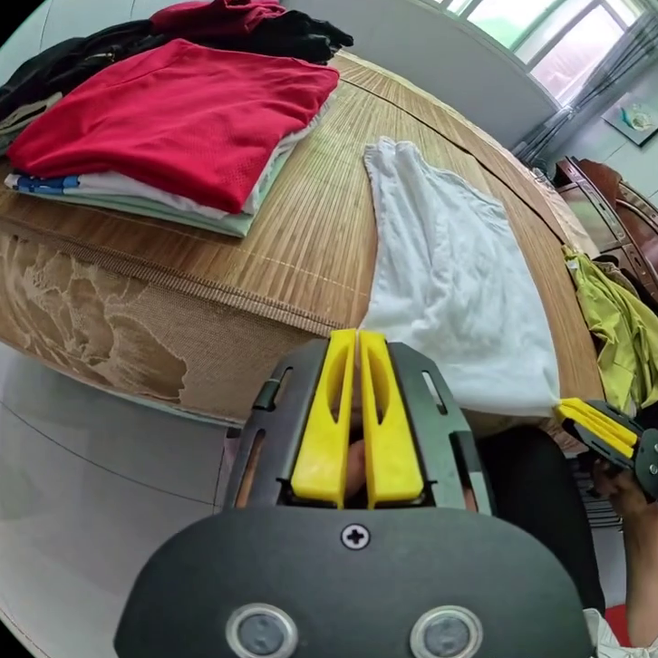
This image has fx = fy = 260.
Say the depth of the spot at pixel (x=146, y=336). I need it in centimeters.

That's 22.0 cm.

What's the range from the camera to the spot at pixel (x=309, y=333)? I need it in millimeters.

226 mm from the camera.

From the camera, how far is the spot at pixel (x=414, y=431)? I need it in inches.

About 2.9 in.

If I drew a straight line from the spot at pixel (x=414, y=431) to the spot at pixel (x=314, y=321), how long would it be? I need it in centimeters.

Estimated: 16.6 cm.

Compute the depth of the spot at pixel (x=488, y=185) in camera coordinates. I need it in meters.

Looks like 0.687 m.

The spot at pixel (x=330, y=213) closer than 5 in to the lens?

no

